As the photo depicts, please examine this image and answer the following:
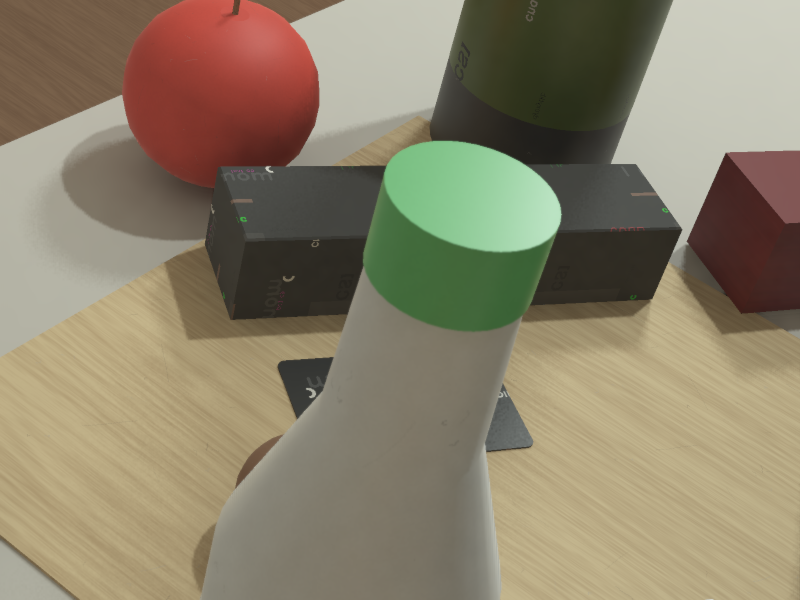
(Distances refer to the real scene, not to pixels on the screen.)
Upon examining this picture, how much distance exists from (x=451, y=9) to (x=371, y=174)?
24.1cm

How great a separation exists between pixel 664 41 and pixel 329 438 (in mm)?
599

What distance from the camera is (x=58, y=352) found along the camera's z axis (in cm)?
51.4

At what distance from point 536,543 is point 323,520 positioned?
0.801 ft

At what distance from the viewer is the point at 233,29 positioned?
567 mm

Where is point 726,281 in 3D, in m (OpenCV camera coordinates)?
(0.144, -0.008, 0.633)

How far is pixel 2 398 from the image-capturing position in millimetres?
492

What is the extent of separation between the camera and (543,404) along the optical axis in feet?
1.807

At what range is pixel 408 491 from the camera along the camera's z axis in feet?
0.845

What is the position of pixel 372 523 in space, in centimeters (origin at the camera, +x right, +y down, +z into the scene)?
(-0.5, 4.0, 26.0)

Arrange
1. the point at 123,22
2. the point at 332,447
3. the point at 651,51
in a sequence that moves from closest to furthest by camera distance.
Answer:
the point at 332,447, the point at 651,51, the point at 123,22

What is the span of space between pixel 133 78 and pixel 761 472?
290 mm

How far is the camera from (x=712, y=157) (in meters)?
0.724

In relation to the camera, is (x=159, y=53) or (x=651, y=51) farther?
(x=651, y=51)

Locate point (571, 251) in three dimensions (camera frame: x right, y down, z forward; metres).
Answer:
(0.069, -0.020, 0.581)

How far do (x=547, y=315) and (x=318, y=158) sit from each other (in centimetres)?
13.1

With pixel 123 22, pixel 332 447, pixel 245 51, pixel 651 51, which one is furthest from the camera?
pixel 123 22

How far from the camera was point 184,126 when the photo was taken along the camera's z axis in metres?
0.563

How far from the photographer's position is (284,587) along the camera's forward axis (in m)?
0.269

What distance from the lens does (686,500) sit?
528 millimetres

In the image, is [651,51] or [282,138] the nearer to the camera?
[282,138]

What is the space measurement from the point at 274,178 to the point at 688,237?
0.682 feet

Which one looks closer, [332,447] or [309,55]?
[332,447]
